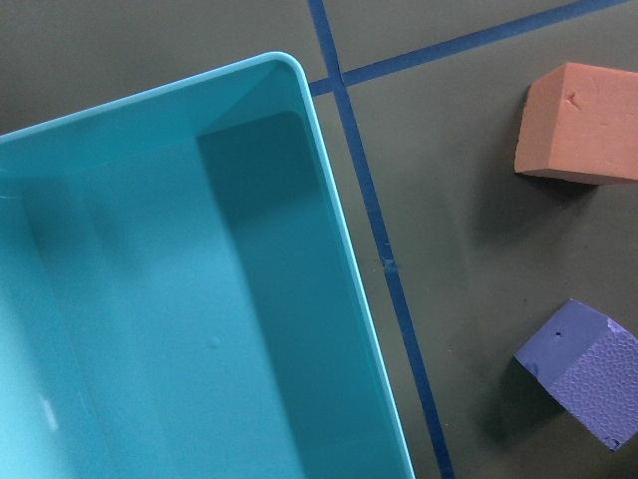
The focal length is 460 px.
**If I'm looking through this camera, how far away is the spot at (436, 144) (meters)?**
0.327 m

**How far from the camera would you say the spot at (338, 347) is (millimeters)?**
347 mm

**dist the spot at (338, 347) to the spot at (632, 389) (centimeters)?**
19.0 cm

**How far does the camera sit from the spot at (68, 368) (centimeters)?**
35.1 cm

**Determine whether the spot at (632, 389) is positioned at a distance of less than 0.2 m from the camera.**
Nope

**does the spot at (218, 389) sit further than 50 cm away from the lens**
Nope

